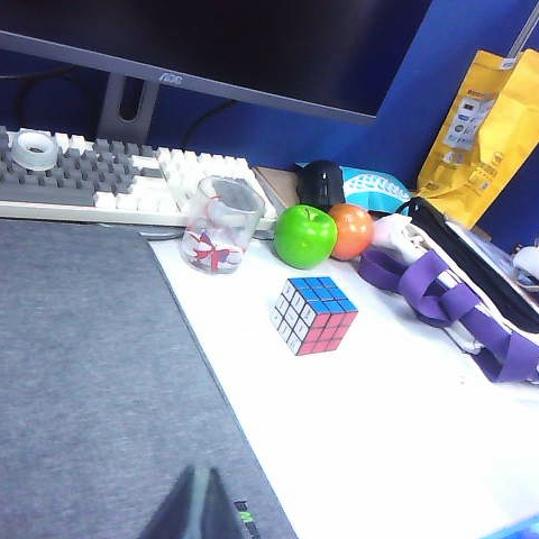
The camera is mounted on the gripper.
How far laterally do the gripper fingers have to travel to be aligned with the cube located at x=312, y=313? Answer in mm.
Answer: right: 65
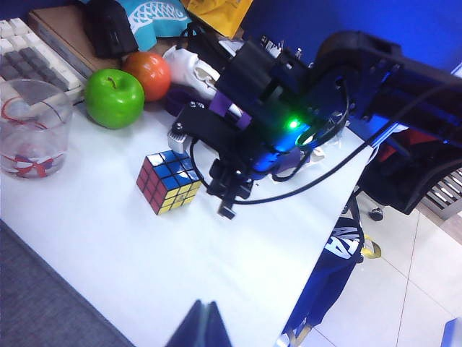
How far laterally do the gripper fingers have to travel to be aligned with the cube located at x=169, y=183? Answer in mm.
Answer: left: 76
